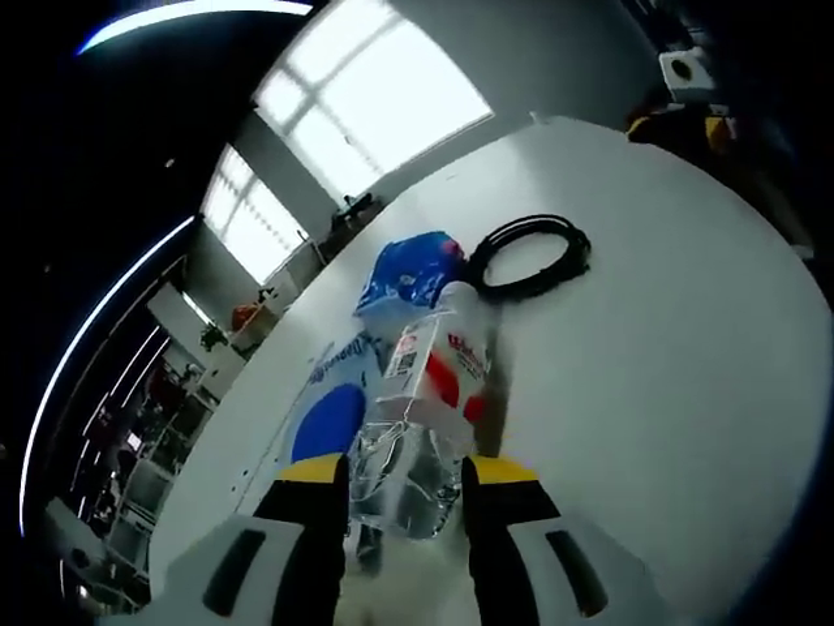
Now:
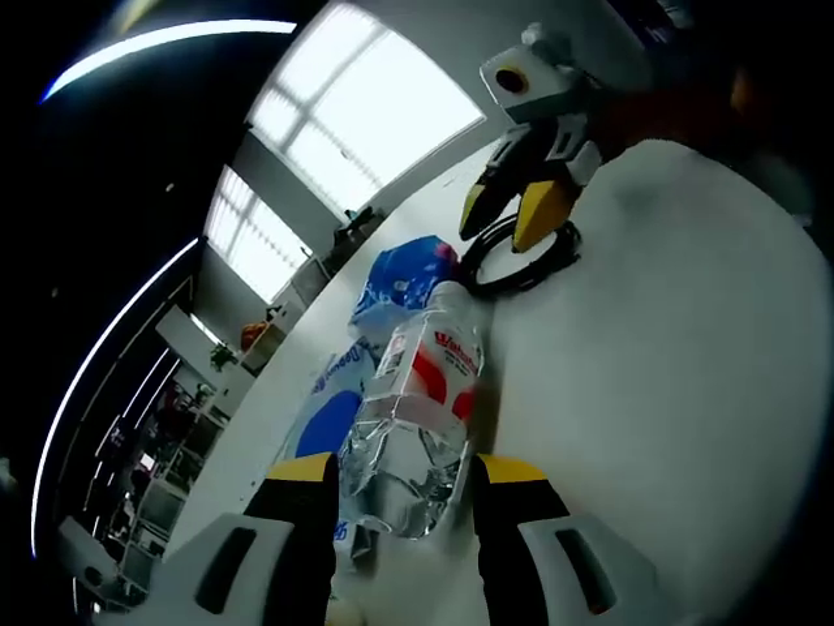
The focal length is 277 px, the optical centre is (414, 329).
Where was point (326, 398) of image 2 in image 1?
[325, 390]
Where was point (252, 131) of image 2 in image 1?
[256, 110]
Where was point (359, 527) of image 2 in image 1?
[363, 526]
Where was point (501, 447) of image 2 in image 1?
[506, 451]
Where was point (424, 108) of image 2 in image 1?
[432, 100]
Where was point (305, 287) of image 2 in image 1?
[299, 270]
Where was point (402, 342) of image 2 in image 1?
[413, 342]
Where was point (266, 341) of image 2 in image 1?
[257, 322]
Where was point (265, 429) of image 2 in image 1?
[257, 416]
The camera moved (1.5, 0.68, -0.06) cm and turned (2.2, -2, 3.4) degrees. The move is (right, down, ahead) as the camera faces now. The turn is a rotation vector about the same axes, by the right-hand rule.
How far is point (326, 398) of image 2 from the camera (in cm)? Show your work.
In image 1: (325, 390)
Lens distortion: small
Without the rotation = (325, 390) rotated by (-2.2, 2, -3.4) degrees = (339, 405)
Parallax in x = 339 − 326 = 13 px
Pixels from centre = 339 − 414 = -75 px
Depth = (focal length × move right − pixels from centre × move ahead) ÷ parallax = (277 × 1.5 − (-75) × (-0.06)) ÷ 13 = (415.5 − 4.5) ÷ 13 = 411 ÷ 13 = 31.6 cm
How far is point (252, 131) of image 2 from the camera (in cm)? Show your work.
In image 1: (256, 110)
Lens distortion: too large to triangulate
Estimated depth ≈ 231.8 cm
